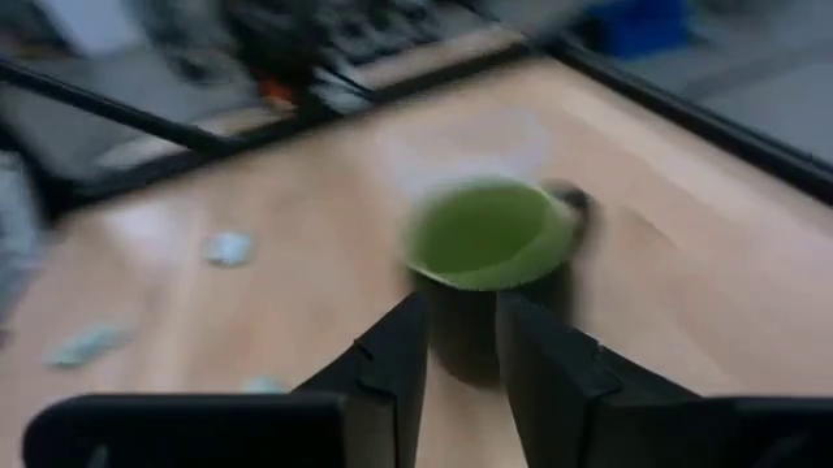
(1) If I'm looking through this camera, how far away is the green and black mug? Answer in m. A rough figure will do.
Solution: About 0.25 m.
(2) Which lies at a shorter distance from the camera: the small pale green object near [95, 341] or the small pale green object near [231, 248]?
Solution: The small pale green object near [95, 341], it seems.
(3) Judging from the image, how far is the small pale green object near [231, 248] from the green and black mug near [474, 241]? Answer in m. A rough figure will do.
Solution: About 0.29 m.
